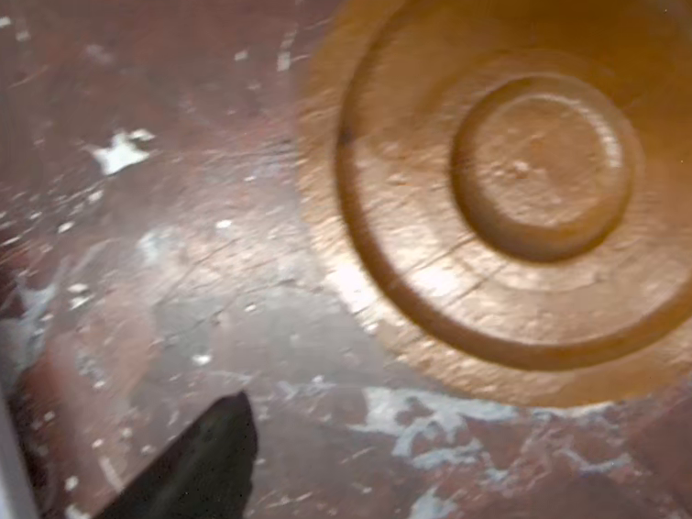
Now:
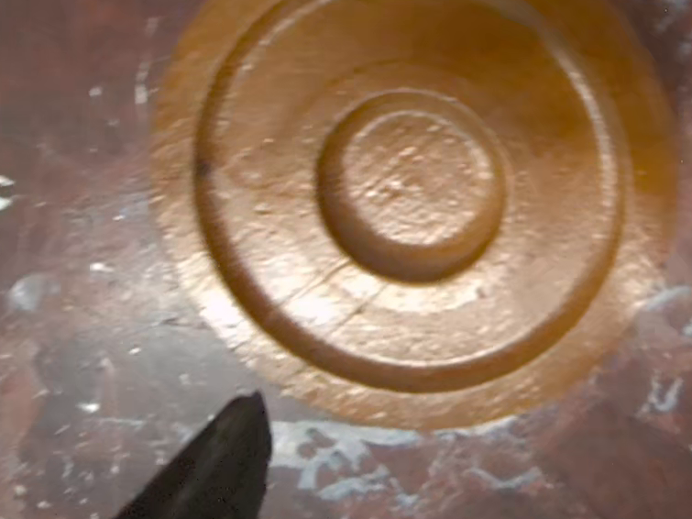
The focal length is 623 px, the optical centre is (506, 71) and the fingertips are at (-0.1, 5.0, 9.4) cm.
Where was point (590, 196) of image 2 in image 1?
out of view
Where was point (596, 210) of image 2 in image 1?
out of view
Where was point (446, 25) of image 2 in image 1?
[595, 15]
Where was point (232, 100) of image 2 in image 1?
[379, 73]
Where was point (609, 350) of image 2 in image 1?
out of view
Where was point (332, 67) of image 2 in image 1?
[478, 48]
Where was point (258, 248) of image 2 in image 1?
[388, 217]
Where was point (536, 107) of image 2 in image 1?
[673, 101]
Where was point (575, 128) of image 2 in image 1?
out of view
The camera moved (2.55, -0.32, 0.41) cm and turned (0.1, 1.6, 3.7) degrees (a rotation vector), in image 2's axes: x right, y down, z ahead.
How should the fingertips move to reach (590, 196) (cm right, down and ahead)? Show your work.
Match in image 1: out of view, so can't triangulate
Estimated depth ≈ 13.2 cm
Right of the camera = (x - centre x) × depth / focal length = (590 - 506) × 13.2 / 623 = 1.8 cm
Down from the camera = (y - centre y) × depth / focal length = (196 - 71) × 13.2 / 623 = 2.6 cm
From the fingertips = (right, down, depth) - fingertips = (1.8, 2.6, 13.2) - (-0.1, 5.0, 9.4) = (1.9, -2.4, 3.8) cm
Between the fingers? no
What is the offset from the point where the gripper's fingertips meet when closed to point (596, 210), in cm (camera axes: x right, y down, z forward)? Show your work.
Match in image 1: out of view, so can't triangulate
Estimated depth ≈ 13.2 cm
Right of the camera = (x - centre x) × depth / focal length = (596 - 506) × 13.2 / 623 = 1.9 cm
Down from the camera = (y - centre y) × depth / focal length = (210 - 71) × 13.2 / 623 = 2.9 cm
From the fingertips = (right, down, depth) - fingertips = (1.9, 2.9, 13.2) - (-0.1, 5.0, 9.4) = (2.0, -2.1, 3.8) cm
Between the fingers? no
